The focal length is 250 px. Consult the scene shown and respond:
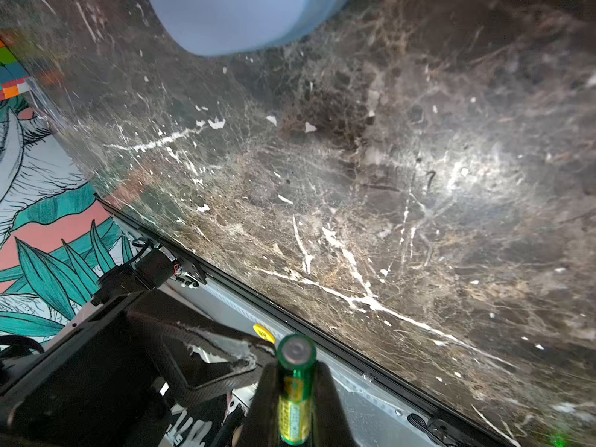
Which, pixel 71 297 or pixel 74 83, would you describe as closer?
pixel 74 83

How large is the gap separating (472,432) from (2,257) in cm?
88.3

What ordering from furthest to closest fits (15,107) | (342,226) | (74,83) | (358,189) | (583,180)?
(15,107) → (74,83) → (342,226) → (358,189) → (583,180)

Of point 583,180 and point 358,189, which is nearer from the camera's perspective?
point 583,180

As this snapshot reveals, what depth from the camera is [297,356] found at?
8.5 cm

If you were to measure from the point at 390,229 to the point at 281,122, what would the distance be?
0.311 ft

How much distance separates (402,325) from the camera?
221 mm

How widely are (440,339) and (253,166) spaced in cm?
19.9

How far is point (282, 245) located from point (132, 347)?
6.01 inches

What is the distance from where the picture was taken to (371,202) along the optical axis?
0.526ft

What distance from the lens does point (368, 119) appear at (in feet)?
0.427

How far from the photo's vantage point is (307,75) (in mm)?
134

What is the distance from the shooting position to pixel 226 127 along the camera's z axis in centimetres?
19.5

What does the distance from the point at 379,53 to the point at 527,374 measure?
0.213 meters

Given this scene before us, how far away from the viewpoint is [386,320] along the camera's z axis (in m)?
0.230

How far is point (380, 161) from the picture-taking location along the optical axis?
14.0 centimetres

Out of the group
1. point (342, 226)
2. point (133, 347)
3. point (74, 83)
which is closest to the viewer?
point (133, 347)

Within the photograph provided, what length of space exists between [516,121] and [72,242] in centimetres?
86.0

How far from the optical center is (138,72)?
215 millimetres

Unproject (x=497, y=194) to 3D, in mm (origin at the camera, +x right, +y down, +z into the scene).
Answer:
(91, -12, 118)

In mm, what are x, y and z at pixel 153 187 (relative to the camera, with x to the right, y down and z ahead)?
(-211, -49, 365)

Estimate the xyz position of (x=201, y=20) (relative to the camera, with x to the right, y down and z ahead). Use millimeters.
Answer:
(-39, -76, 102)

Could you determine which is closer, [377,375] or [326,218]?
[326,218]
